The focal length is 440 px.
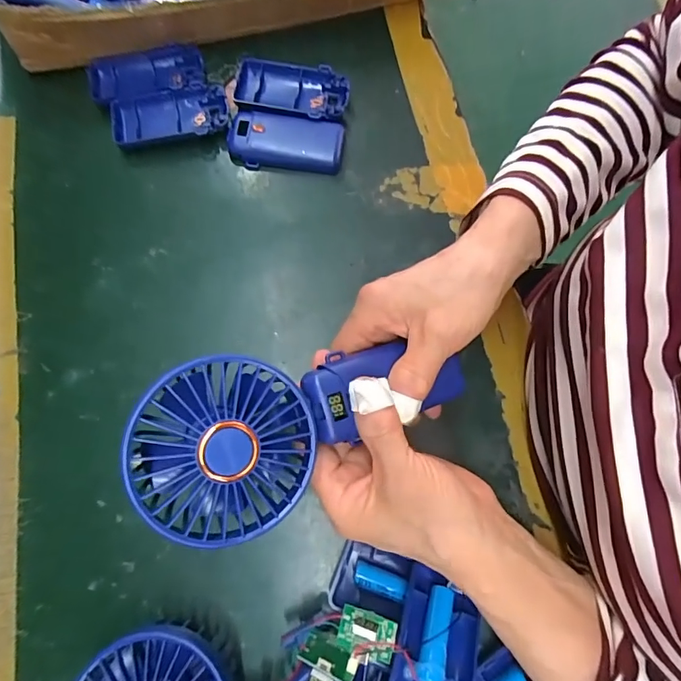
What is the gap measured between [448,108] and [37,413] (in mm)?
402

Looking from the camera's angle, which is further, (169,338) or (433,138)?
(433,138)

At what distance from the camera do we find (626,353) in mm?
209

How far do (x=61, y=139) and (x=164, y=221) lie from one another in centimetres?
13.1

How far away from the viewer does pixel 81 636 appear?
0.273 meters

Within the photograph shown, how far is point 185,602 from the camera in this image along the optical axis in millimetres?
280

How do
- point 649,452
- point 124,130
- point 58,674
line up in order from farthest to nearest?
point 124,130, point 58,674, point 649,452

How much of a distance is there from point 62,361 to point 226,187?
18.1cm

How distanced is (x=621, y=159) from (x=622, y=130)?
0.017 m

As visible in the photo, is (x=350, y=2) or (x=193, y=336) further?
(x=350, y=2)

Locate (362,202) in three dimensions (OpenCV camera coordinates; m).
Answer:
(0.018, -0.113, 0.362)

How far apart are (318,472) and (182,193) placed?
0.835ft

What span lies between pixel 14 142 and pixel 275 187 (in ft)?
0.737

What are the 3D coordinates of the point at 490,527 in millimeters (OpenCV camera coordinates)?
(72, 90, 212)

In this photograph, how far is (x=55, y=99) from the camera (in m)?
0.391

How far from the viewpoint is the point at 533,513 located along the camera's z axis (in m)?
0.299

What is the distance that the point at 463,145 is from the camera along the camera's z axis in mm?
376

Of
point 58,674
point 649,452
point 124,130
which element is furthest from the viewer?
point 124,130

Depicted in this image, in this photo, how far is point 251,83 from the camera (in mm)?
384

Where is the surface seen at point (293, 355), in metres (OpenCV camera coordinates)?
(-0.034, 0.011, 0.323)

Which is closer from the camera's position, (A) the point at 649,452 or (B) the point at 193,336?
(A) the point at 649,452

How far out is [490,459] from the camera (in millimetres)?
304

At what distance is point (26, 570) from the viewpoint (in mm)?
283
